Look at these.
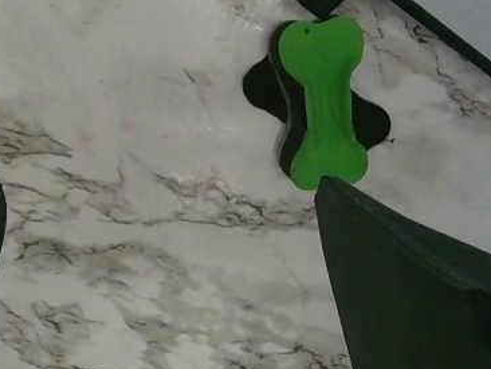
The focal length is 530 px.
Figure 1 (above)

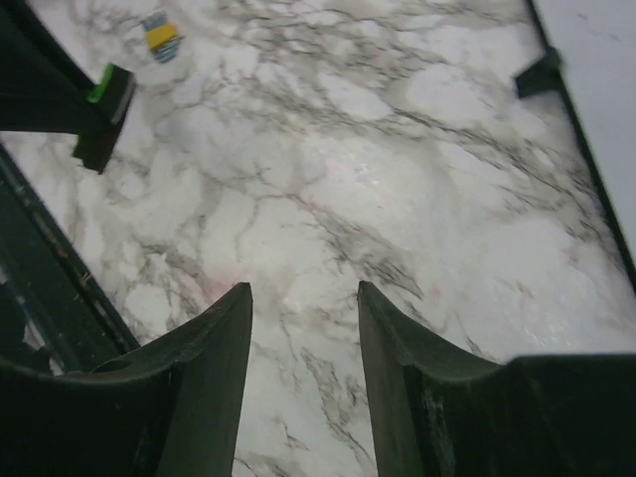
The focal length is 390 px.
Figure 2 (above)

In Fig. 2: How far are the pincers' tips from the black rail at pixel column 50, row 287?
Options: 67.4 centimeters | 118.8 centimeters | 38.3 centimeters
38.3 centimeters
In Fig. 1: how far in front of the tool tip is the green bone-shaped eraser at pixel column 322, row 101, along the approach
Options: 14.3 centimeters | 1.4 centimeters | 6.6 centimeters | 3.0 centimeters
6.6 centimeters
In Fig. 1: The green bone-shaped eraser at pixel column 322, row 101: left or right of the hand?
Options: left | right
right
